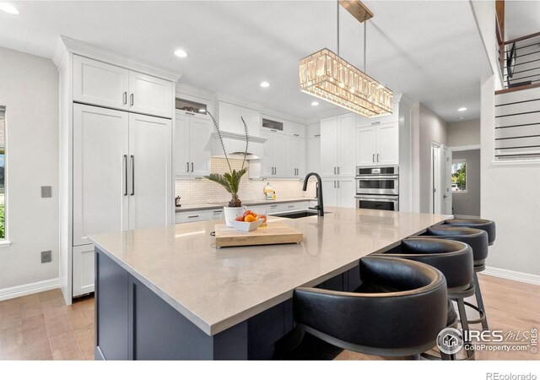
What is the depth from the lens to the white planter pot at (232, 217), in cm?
157.6
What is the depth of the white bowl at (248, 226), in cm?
144.3
